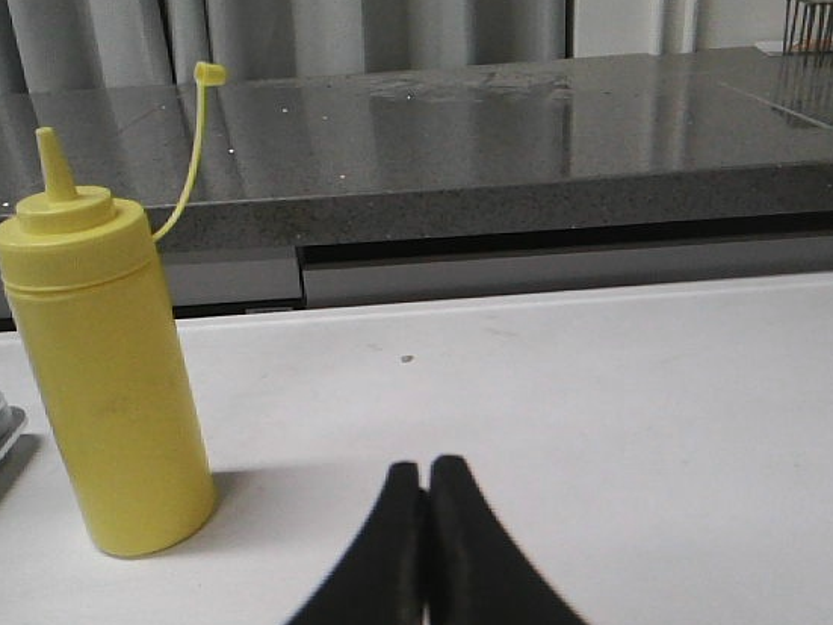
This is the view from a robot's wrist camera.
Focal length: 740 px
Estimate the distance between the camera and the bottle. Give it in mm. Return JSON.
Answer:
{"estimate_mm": 307}
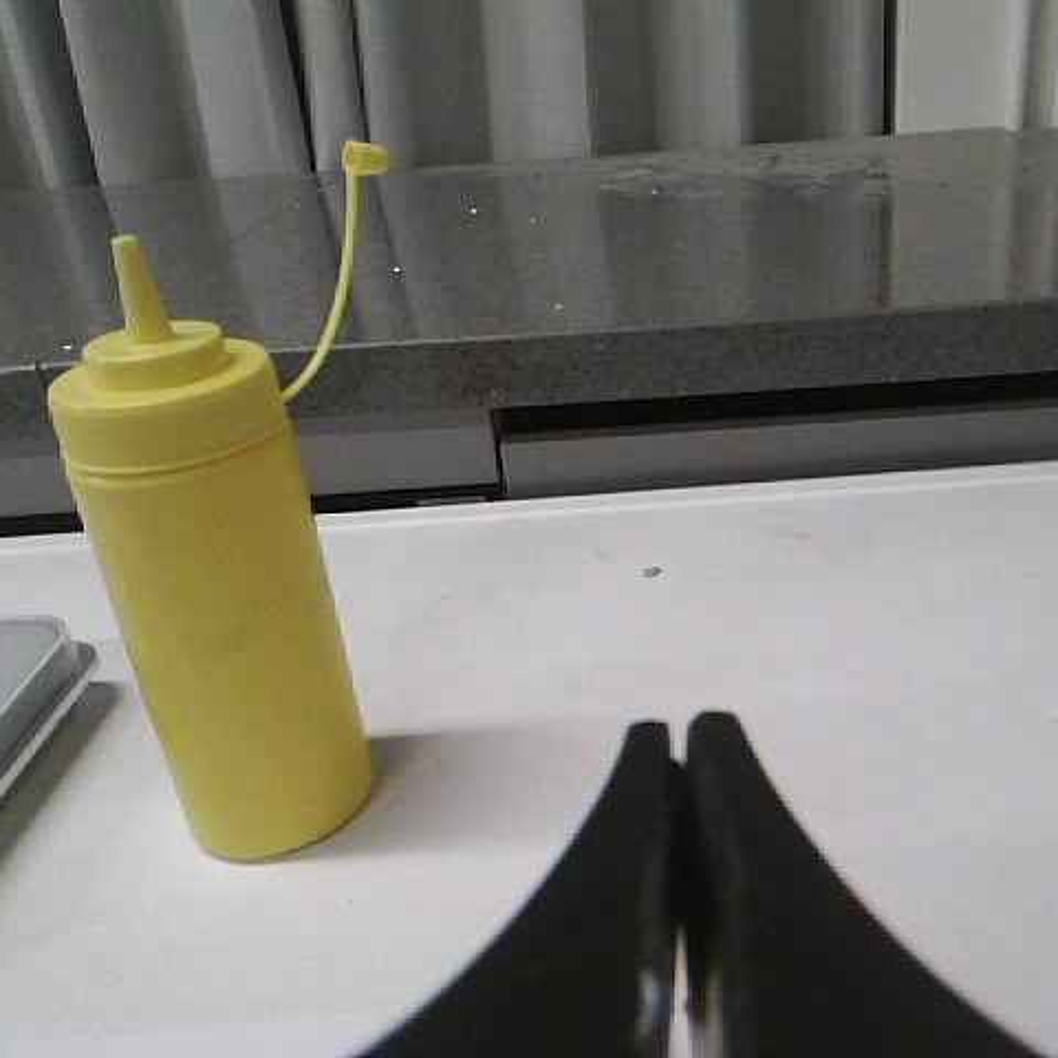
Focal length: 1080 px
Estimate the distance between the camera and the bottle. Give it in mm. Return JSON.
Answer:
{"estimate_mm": 308}
